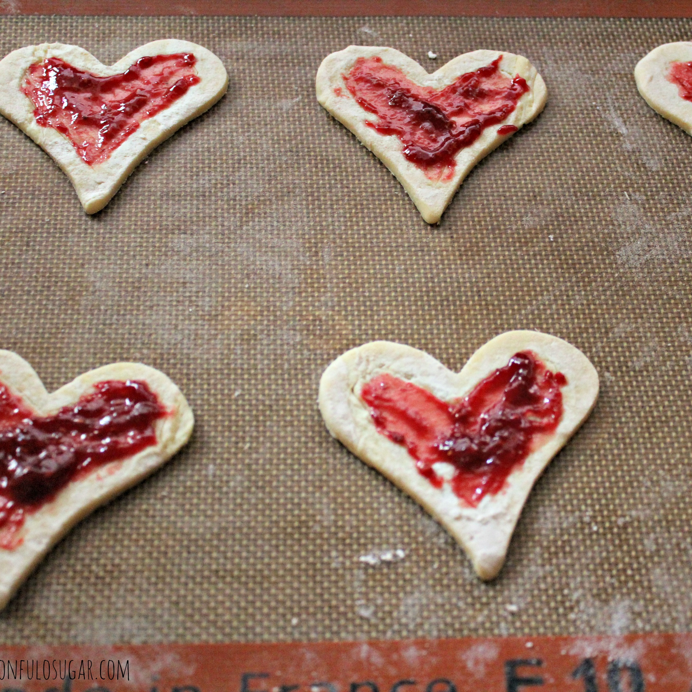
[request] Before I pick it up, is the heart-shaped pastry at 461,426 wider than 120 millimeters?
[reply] No
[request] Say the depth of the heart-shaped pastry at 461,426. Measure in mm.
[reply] 386
